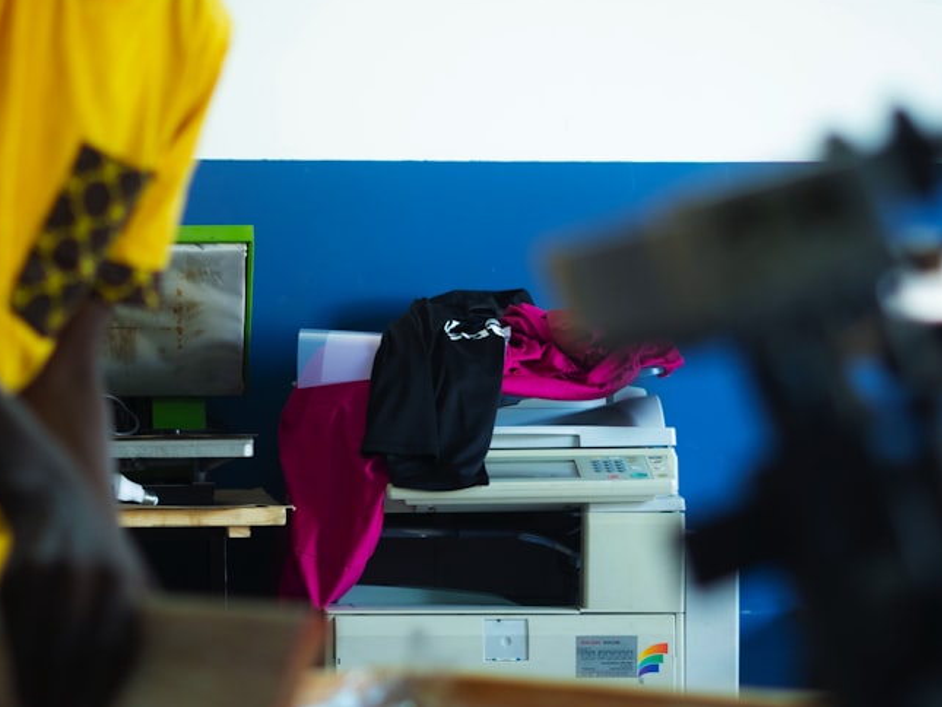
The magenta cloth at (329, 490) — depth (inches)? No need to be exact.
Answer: 129
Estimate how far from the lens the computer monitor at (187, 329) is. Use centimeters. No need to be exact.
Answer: 330
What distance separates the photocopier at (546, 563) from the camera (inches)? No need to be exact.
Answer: 129
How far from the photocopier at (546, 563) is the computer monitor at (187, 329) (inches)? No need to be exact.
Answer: 26
